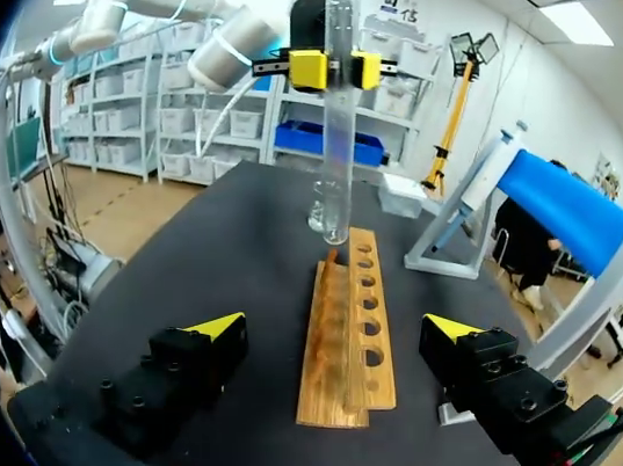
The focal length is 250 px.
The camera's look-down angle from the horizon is 33°.
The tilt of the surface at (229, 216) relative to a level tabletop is 0°.
